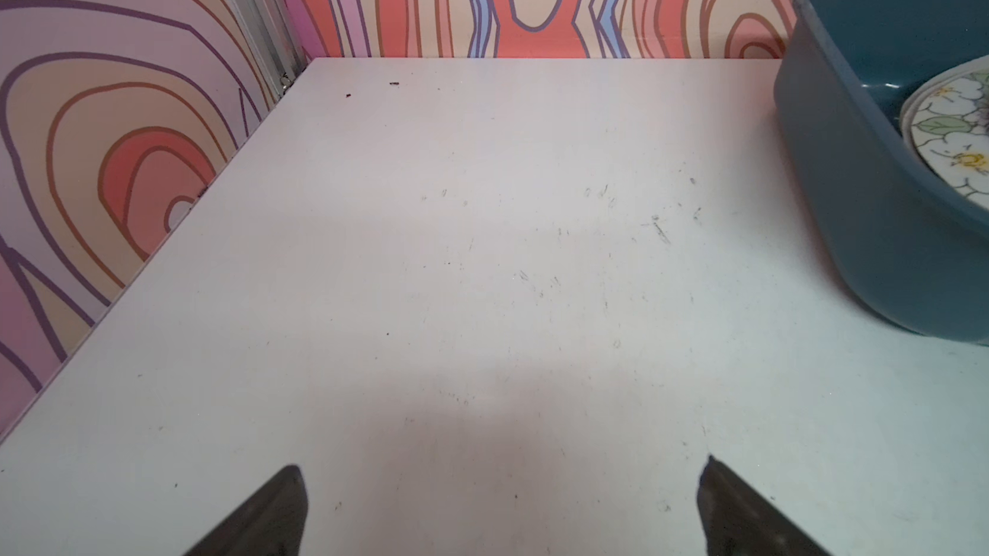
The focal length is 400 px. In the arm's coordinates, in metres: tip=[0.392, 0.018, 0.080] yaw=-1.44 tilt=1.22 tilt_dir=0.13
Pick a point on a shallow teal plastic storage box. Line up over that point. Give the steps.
Shallow teal plastic storage box: pixel (951, 269)
Where the gripper would land: (501, 545)
Error right in the image ≈ 0.174 m
Error up in the image ≈ 0.072 m
Image right, in the arm's axes = (cos(yaw), sin(yaw)) = (cos(-1.44), sin(-1.44)) = (0.130, -0.991)
Image up, in the arm's axes = (-sin(yaw), cos(yaw)) = (0.991, 0.130)
Move = error right · image right + error up · image up = 0.174 · (0.130, -0.991) + 0.072 · (0.991, 0.130) = (0.094, -0.163) m
Goal = tip + move = (0.392, 0.018) + (0.094, -0.163) = (0.486, -0.145) m
Distance to move = √(0.094² + (-0.163)²) = 0.188 m
Already lined up (within 0.02 m)? 0.188 ≥ 0.02, so no
